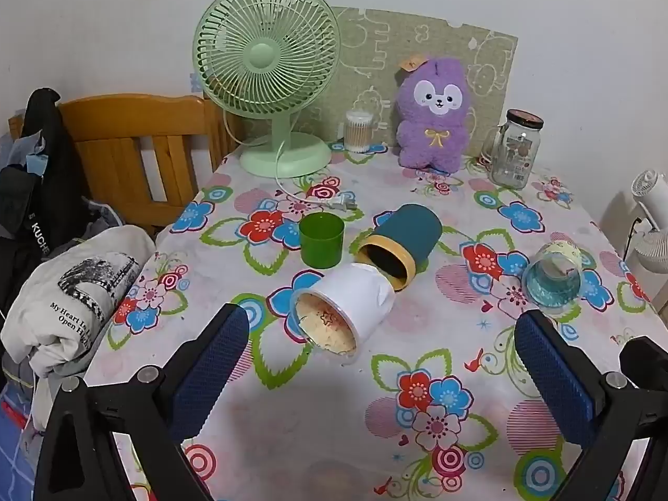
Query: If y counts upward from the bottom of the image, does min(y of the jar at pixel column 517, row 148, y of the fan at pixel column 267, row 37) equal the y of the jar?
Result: yes
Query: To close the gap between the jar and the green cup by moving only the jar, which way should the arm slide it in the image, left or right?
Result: left
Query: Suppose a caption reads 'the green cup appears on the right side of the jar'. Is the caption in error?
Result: yes
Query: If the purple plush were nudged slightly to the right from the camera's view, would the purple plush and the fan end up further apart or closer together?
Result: further apart
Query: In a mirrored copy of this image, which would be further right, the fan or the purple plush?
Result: the fan
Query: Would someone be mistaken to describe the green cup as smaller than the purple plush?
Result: no
